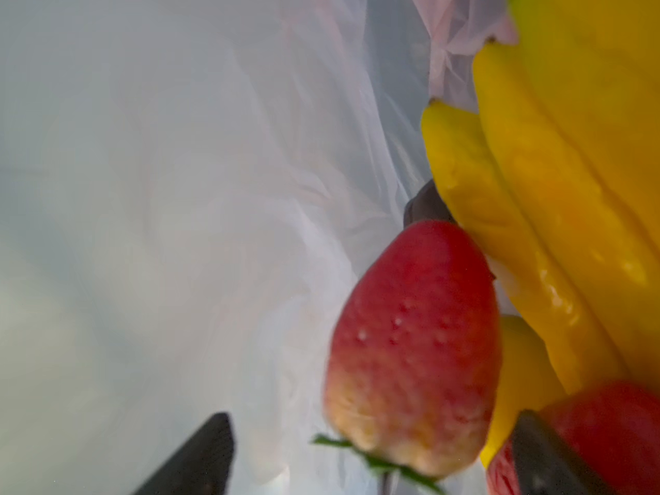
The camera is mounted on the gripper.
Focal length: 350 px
What's the left-right and up-down distance between where the gripper is pointing and the strawberry located at (414, 346) in mm?
10 mm right; 22 mm up
What advance is still needed to bring the fingertips level with the strawberry located at (414, 346) in mm?
10 mm
